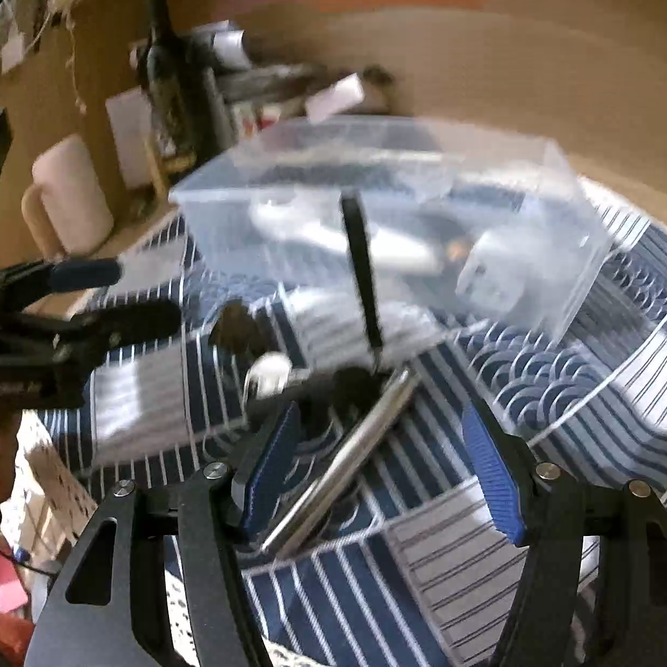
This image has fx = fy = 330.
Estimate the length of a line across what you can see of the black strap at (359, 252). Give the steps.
Actual size: about 8.2 cm
Edge pixels: (348, 193), (380, 353)
Size in the image = sqrt((380 - 348)^2 + (353 - 193)^2) = 163 px
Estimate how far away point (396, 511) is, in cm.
12.3
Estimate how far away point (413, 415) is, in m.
0.154
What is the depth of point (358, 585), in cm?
10.1
